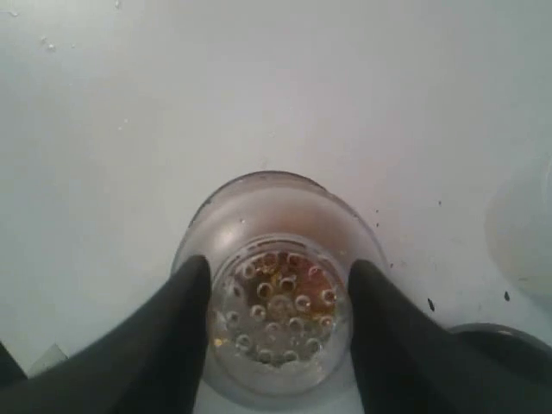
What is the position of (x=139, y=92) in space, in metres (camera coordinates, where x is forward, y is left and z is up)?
(0.393, 0.125, 0.087)

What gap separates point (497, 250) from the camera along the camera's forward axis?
1.016 feet

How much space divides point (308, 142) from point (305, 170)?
0.024m

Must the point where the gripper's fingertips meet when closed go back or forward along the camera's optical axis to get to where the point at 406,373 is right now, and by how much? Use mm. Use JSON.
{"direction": "back", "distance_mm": 43}

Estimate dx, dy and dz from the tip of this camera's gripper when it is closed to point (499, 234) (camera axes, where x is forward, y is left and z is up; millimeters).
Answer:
(192, -162, -1)

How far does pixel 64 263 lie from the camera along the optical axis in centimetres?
37.4

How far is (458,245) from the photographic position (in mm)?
316

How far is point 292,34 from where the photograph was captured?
377 millimetres

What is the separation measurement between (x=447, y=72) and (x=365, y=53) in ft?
0.222

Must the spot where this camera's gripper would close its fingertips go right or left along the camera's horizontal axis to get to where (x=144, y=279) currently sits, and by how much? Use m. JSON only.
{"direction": "left", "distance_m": 0.110}

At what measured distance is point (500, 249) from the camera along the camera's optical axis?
309 millimetres

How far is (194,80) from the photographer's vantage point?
0.388 m

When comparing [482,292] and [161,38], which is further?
[161,38]

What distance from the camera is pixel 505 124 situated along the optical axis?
327mm

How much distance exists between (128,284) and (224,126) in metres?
0.157

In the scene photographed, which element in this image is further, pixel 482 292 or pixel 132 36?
pixel 132 36

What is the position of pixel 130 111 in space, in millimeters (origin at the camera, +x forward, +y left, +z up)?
(390, 132, 69)

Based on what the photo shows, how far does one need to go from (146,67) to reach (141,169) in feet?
0.324

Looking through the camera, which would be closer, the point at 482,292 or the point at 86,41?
the point at 482,292

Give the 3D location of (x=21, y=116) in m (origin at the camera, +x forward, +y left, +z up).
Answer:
(0.413, 0.243, 0.068)

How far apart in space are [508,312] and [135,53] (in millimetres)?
378

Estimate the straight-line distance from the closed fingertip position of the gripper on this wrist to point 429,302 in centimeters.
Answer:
22.9

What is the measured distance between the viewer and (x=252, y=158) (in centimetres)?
36.2

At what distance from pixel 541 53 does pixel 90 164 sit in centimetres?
38.5

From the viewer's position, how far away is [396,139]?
1.126 ft
